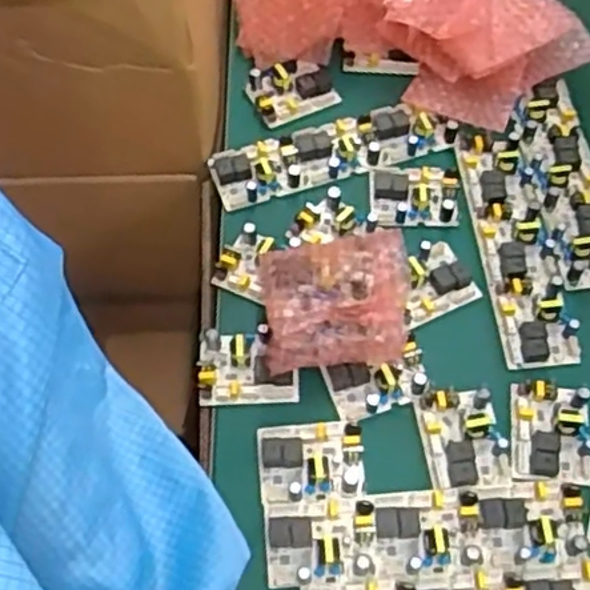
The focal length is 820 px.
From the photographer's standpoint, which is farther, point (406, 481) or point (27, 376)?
point (406, 481)

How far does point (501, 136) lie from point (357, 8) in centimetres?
19.0

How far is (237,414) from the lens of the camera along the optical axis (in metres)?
0.67

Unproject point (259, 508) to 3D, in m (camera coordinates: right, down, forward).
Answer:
(-0.028, 0.166, 0.638)

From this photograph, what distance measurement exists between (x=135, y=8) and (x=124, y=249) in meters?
0.32

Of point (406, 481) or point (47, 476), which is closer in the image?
point (47, 476)

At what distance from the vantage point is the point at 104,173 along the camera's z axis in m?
0.80

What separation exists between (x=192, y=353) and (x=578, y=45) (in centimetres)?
55.7

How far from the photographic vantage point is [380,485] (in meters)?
0.63

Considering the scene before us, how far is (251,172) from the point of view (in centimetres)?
77.8

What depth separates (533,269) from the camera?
2.393 ft

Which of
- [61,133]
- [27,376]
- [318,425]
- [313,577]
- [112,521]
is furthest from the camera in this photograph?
[61,133]

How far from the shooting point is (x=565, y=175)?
0.77 metres

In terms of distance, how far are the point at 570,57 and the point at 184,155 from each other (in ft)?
1.31

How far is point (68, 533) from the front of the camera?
1.324ft

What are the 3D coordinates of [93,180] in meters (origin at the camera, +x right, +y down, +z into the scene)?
(-0.194, -0.110, 0.805)

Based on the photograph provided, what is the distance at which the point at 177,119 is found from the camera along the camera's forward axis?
0.75m

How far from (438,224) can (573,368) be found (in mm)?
179

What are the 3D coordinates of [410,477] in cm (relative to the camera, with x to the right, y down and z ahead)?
(9.1, 14.3, 63.9)

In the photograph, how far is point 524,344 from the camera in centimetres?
68.4

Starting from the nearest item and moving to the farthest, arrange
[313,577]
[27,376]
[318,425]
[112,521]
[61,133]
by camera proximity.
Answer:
[27,376], [112,521], [313,577], [318,425], [61,133]

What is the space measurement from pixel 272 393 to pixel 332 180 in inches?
8.97
